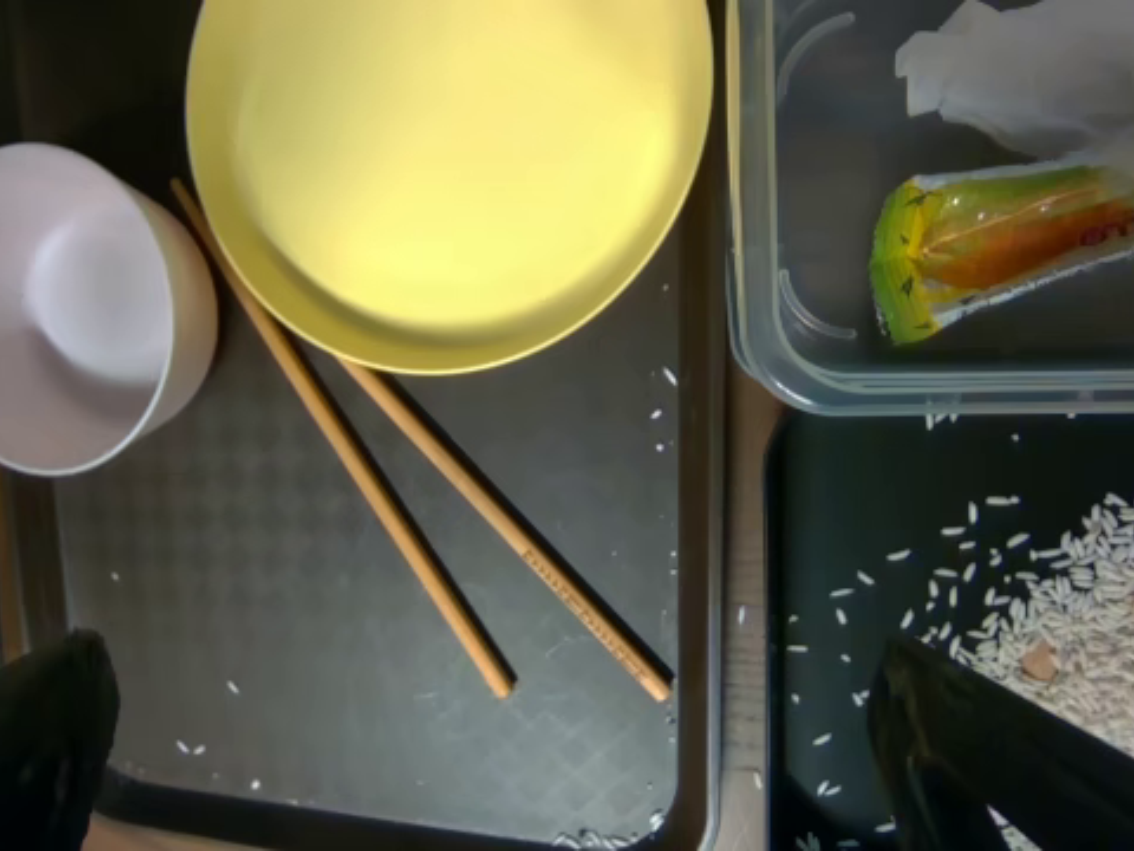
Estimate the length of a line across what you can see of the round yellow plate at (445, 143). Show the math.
Actual size: about 17.7 cm
Edges: (197, 186), (688, 186)
Size in the image = 688 - 197 = 491 px
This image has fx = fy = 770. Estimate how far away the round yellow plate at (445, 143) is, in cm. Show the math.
Depth = focal length * actual size / size in the image = 770 * 17.7 / 491 = 27.8 cm
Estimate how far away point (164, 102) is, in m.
0.305
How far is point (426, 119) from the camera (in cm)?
27.7
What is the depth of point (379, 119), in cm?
28.2
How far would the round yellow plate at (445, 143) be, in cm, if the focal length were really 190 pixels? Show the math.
Depth = focal length * actual size / size in the image = 190 * 17.7 / 491 = 6.8 cm
